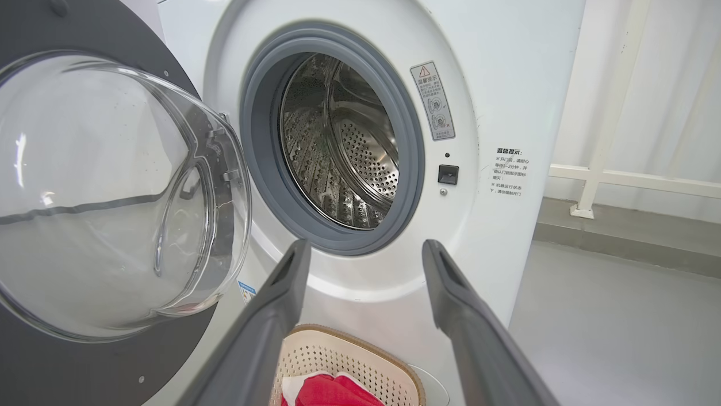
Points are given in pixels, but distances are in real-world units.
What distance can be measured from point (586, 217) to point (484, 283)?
3.224 ft

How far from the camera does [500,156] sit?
0.28 meters

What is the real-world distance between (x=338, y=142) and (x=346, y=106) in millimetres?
96

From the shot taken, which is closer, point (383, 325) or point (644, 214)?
point (383, 325)

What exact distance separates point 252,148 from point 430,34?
1.114 ft

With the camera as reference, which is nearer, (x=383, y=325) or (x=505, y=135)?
(x=505, y=135)

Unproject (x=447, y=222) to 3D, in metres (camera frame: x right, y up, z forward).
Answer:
(0.108, -0.024, 0.352)

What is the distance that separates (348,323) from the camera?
50.3 centimetres

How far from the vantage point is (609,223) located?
3.242 feet

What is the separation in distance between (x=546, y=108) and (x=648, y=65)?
106.8cm

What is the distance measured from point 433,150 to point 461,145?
0.03 m

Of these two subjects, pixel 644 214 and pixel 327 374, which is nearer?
pixel 327 374

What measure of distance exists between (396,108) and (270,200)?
304mm

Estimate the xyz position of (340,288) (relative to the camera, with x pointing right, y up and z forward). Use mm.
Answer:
(-38, -155, 504)

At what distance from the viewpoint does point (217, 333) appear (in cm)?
69.5

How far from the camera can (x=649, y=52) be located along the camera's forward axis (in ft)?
2.91

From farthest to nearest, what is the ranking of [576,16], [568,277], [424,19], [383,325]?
[568,277], [383,325], [424,19], [576,16]

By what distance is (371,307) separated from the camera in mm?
454

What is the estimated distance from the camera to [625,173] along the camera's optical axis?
97.7cm

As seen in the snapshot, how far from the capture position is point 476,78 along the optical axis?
0.878 ft

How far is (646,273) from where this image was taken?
2.714 ft

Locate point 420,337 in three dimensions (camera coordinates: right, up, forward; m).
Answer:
(0.091, -0.207, 0.422)

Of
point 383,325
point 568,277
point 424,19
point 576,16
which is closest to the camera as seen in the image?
point 576,16
